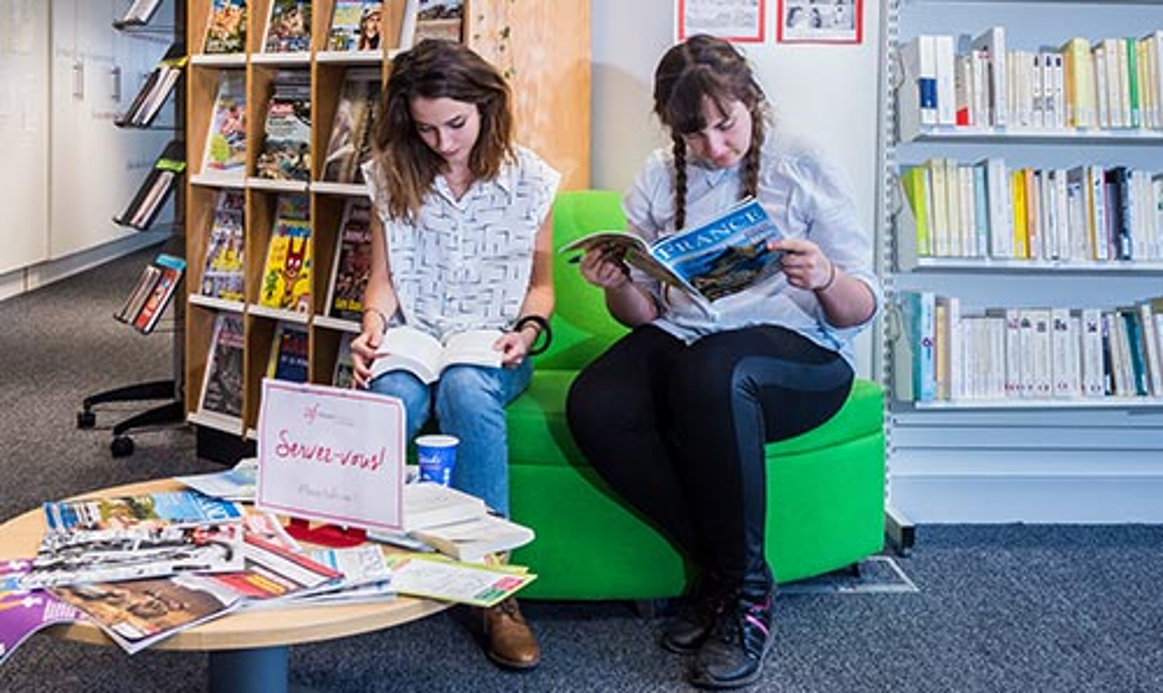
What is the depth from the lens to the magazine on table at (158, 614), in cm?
134.5
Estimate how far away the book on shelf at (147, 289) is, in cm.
382.0
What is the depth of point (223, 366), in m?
3.639
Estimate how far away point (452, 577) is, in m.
1.480
